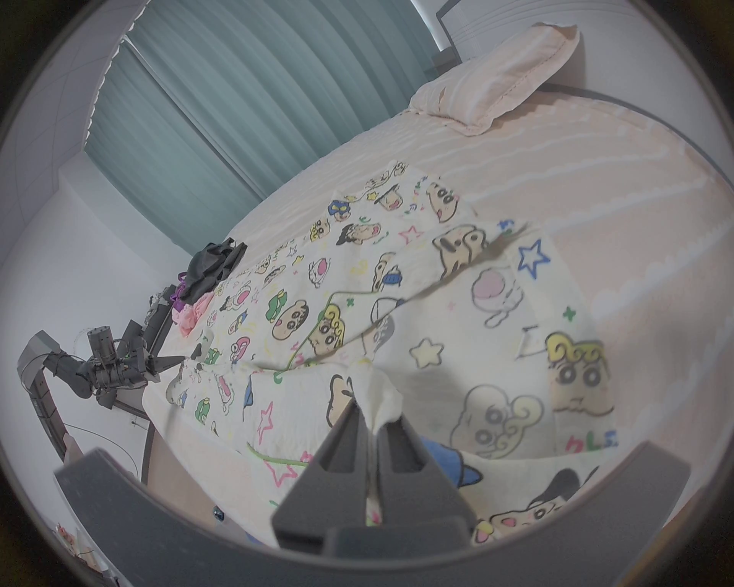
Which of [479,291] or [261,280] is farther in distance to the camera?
[261,280]

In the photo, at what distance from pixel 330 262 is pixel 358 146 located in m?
0.693

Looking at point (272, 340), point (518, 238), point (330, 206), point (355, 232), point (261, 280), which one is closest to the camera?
point (518, 238)

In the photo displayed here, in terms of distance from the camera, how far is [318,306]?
20.0 centimetres

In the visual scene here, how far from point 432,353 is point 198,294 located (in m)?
0.738

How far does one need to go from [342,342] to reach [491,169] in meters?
0.267

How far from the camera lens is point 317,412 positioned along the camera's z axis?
0.097m

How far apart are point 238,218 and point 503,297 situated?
2.259 metres

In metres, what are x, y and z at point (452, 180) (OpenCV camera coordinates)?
(0.111, -0.146, 0.222)

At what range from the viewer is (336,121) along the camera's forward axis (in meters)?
1.106

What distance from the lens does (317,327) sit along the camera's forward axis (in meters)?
0.180

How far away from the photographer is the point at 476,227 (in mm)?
126

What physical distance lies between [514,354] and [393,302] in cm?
9.1

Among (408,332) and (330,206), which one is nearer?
(408,332)

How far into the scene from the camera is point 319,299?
0.207 metres

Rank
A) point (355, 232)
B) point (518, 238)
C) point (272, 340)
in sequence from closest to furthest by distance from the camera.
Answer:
point (518, 238) → point (272, 340) → point (355, 232)

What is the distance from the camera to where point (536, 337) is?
8.8 cm

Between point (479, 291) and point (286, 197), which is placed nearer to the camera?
point (479, 291)

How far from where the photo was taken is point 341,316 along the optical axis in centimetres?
17.5

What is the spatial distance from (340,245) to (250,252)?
0.427 meters

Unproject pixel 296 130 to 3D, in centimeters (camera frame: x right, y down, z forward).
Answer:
(-50.5, -118.2, 114.1)

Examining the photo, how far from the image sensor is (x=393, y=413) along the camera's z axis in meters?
0.069

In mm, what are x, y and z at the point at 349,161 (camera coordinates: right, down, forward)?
(-52, -419, 559)
